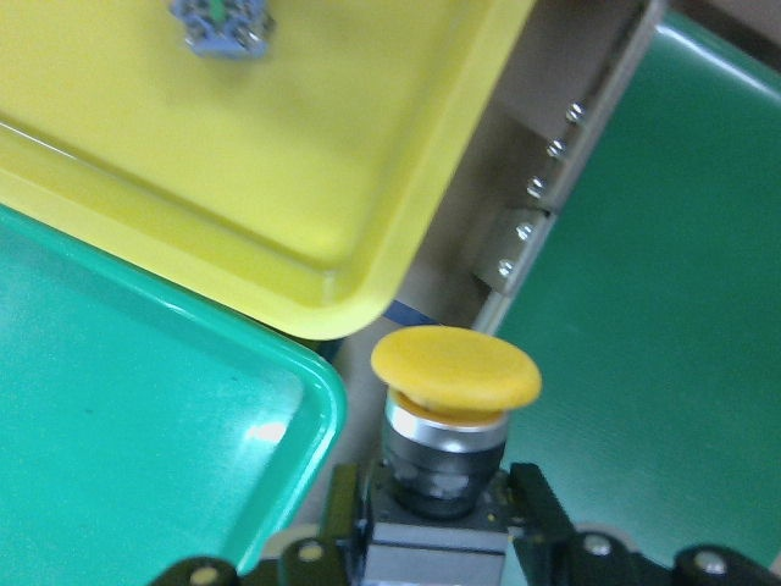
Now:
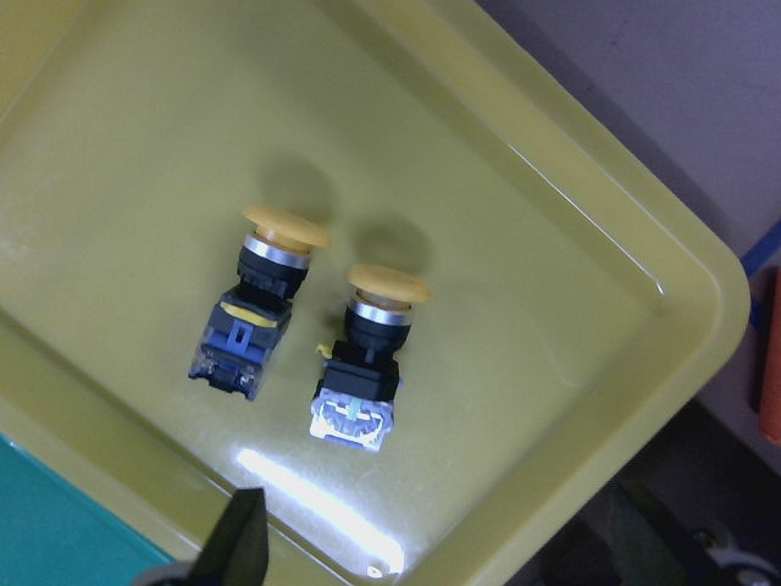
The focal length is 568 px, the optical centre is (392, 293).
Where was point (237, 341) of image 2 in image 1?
out of view
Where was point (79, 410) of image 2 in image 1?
out of view
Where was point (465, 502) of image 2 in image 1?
[395, 135]
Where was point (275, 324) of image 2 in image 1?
out of view
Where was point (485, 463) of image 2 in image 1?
[403, 82]
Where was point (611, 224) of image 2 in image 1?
out of view
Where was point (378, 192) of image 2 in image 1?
out of view
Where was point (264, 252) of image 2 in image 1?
out of view
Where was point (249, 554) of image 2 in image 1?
on the gripper
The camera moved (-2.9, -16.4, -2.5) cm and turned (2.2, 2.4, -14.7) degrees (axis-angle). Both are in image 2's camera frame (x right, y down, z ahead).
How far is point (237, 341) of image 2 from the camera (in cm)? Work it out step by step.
Same point in image 1: out of view, so can't triangulate
Depth ≈ 23.1 cm
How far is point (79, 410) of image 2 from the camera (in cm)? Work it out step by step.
Same point in image 1: out of view, so can't triangulate
Depth ≈ 25.9 cm
